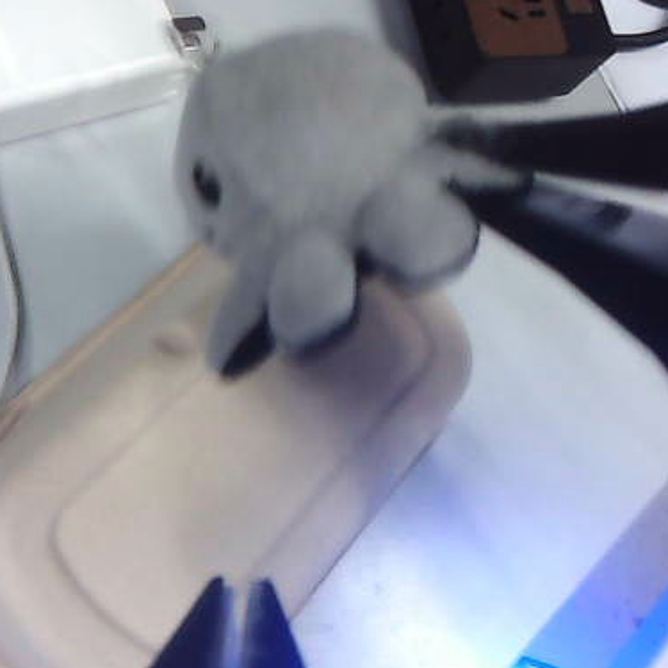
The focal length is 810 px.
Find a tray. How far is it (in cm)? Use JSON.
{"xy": [182, 501], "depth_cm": 21.7}
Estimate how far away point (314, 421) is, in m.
0.236
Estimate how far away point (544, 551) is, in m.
0.304
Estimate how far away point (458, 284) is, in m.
0.322
